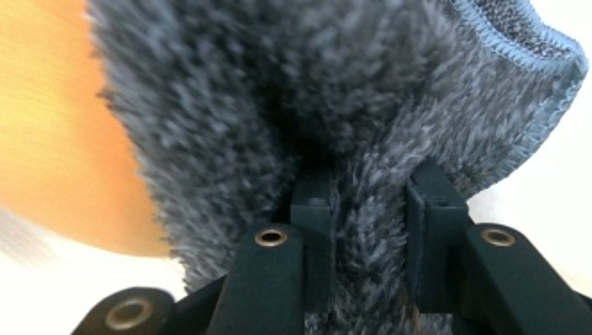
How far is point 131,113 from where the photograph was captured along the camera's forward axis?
78 millimetres

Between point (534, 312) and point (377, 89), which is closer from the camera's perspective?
point (534, 312)

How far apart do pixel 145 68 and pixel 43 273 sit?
13.0 centimetres

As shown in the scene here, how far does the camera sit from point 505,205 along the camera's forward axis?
152 millimetres

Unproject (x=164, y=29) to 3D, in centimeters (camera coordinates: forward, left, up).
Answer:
(6.9, 2.3, 2.5)

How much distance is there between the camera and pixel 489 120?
0.352 ft

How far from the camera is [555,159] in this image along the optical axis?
155 mm

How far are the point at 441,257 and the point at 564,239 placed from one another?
10.9 centimetres

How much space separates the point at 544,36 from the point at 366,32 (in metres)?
0.070

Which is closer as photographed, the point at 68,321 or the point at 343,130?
the point at 343,130

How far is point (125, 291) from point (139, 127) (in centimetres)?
3.1

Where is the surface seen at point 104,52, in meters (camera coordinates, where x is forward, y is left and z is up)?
(0.073, 0.035, 0.021)

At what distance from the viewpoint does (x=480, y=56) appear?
10.4 centimetres

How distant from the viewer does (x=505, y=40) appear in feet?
0.349

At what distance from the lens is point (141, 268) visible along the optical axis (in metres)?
0.157

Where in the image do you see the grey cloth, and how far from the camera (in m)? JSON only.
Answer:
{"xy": [307, 72], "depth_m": 0.077}

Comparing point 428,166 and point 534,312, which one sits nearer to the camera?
point 534,312

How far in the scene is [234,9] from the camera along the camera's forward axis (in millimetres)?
70

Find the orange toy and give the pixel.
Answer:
(20,98)
